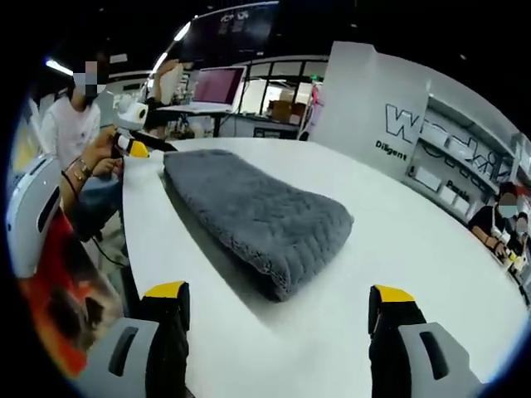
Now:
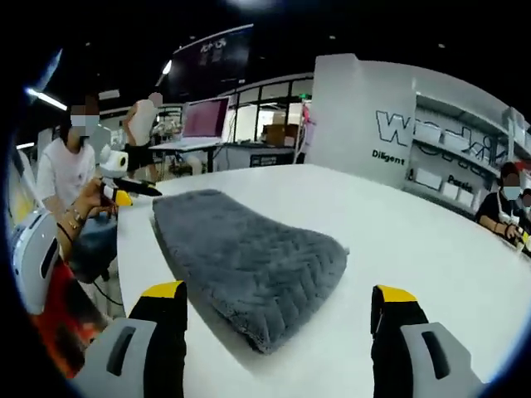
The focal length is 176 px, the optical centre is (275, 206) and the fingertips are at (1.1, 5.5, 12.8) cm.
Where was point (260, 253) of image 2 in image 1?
[272, 209]
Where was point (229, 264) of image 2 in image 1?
[244, 215]
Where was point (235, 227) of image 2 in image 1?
[247, 185]
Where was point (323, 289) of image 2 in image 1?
[333, 245]
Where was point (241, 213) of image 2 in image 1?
[252, 173]
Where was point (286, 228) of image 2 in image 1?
[297, 190]
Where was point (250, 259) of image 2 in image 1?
[264, 213]
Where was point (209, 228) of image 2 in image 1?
[222, 183]
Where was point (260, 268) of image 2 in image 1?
[275, 221]
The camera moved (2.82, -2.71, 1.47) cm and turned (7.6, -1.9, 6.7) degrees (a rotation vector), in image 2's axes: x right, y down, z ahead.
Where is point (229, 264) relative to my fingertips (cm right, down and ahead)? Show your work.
Match in image 1: (244, 215)
Lens distortion: too large to triangulate
Depth ≈ 19.4 cm
Right of the camera ≈ -5.4 cm
Down from the camera ≈ 6.8 cm
From the fingertips = (right, down, depth) - fingertips = (-5.4, 6.8, 19.4) - (1.1, 5.5, 12.8) = (-6.5, 1.3, 6.6) cm
Would the fingertips close on that exact spot? no
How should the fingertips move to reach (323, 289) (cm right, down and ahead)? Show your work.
Match in image 1: (333, 245)
Lens distortion: too large to triangulate
Depth ≈ 16.5 cm
Right of the camera ≈ 5.0 cm
Down from the camera ≈ 8.7 cm
From the fingertips = (right, down, depth) - fingertips = (5.0, 8.7, 16.5) - (1.1, 5.5, 12.8) = (3.9, 3.2, 3.7) cm
Would the fingertips close on that exact spot? no
